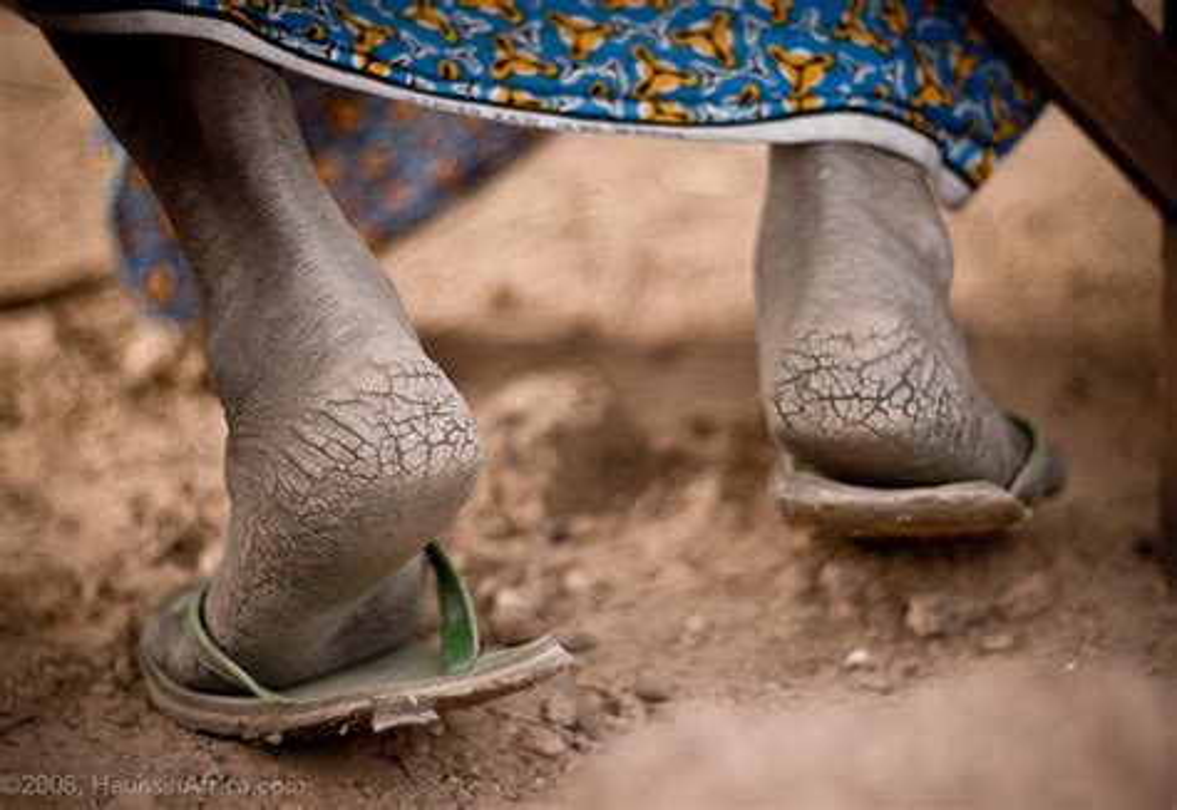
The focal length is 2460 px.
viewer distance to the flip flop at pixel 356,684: 85.9 centimetres
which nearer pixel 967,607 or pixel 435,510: pixel 435,510
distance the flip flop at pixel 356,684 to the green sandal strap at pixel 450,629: 3.8 centimetres
